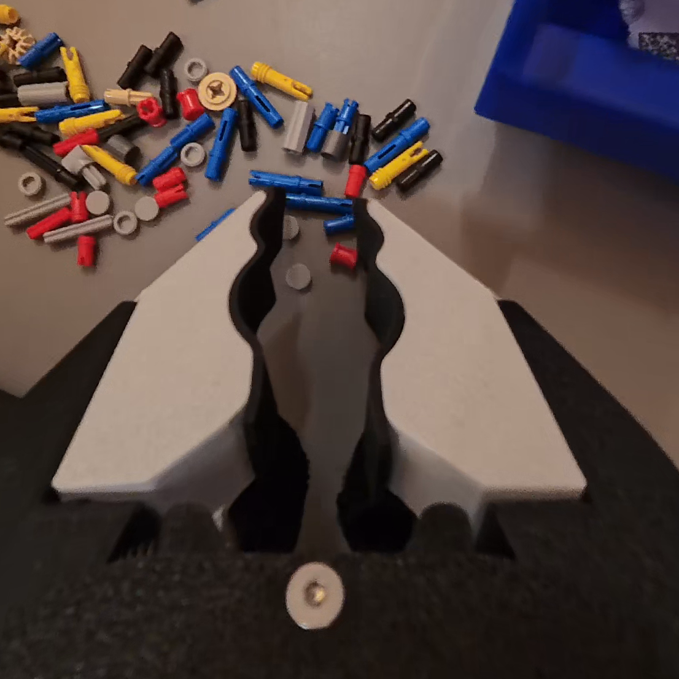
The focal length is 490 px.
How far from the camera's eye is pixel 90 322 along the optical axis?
16.2 cm

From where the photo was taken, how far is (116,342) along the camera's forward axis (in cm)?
8.5

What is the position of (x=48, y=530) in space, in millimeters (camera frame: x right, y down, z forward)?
(-35, 22, 63)

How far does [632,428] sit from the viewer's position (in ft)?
0.247

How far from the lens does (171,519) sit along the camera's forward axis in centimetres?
6.3

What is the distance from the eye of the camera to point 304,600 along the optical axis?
2.26 inches

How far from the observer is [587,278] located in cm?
15.6

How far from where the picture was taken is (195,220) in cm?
15.8

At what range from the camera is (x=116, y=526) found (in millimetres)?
63

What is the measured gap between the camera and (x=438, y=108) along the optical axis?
151mm
